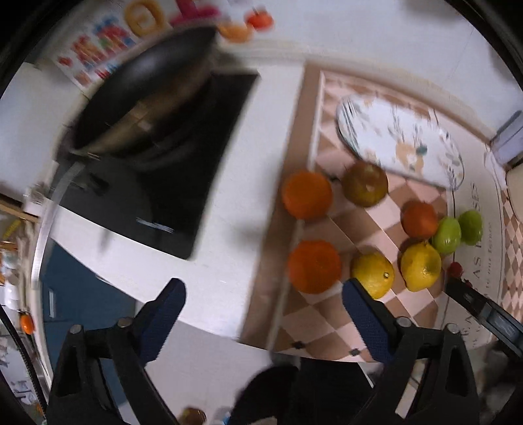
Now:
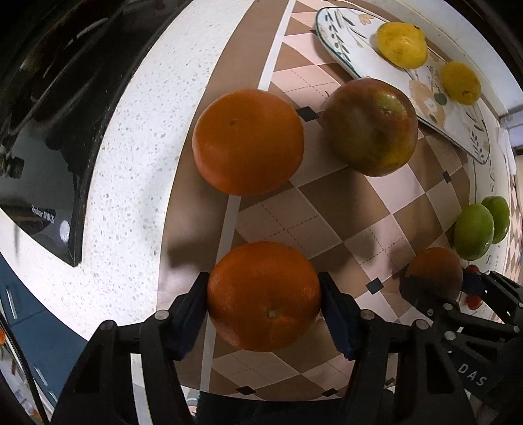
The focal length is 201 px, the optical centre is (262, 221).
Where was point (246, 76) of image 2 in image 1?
[301, 157]
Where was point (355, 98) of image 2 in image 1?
[355, 173]
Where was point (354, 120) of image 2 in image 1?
[354, 183]
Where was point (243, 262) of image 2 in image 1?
[309, 245]
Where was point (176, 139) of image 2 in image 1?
[267, 191]
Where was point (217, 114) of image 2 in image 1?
[297, 183]
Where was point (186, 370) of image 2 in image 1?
[261, 329]
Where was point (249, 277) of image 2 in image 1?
[312, 250]
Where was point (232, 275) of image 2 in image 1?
[305, 250]
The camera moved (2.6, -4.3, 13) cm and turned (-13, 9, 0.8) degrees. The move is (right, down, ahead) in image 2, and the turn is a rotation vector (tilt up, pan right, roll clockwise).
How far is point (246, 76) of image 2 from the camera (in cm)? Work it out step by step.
Match in image 1: (301, 157)
Lens distortion: too large to triangulate
Estimated depth ≈ 12.9 cm
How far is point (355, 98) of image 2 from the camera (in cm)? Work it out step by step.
Match in image 1: (355, 173)
Lens distortion: too large to triangulate
Estimated depth ≈ 8.3 cm
